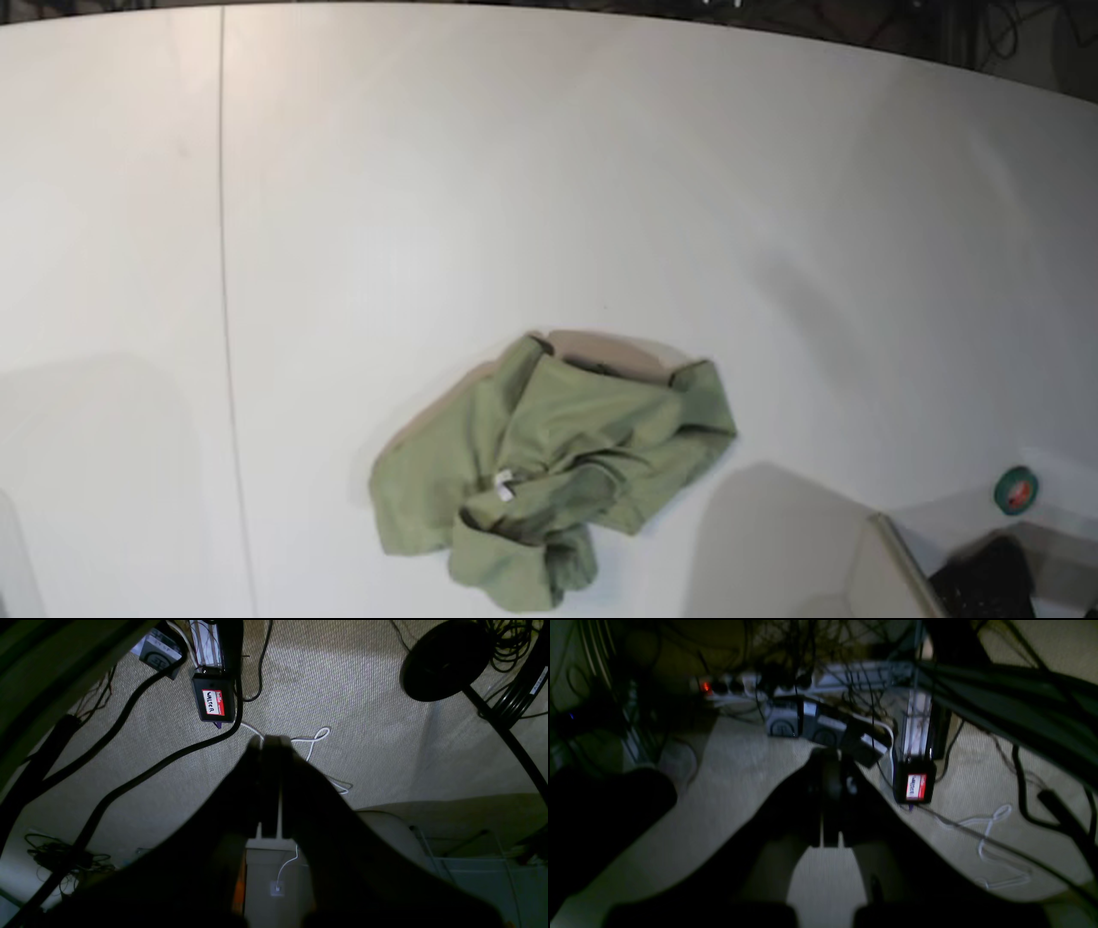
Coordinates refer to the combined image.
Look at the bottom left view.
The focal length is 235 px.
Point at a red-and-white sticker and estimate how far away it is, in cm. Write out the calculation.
Location: (213, 702)
Endpoints: (211, 690), (215, 714)
Size in the image = sqrt((215 - 211)^2 + (714 - 690)^2) = 24 px
Physical size ≈ 7.3 cm
Distance = focal length * physical size / size in the image = 235 * 7.3 / 24 = 71.5 cm
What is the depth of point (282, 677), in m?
0.69
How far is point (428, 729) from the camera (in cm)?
85.2
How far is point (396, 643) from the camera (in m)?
0.63
